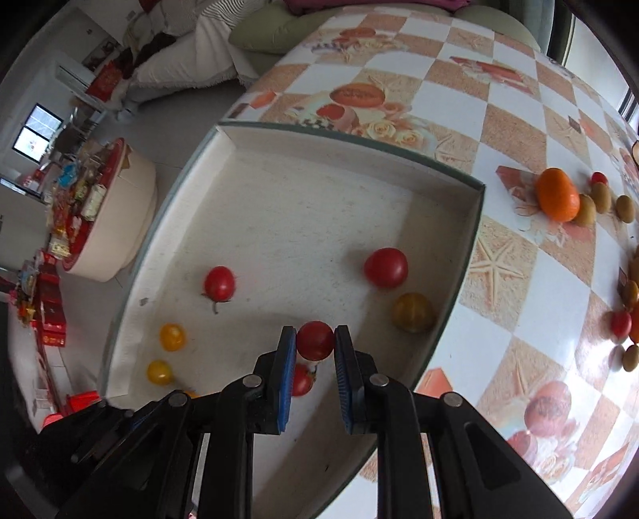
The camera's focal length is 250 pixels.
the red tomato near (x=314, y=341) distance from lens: 118 mm
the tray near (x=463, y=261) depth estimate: 102 mm
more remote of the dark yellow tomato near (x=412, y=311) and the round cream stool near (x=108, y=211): the round cream stool
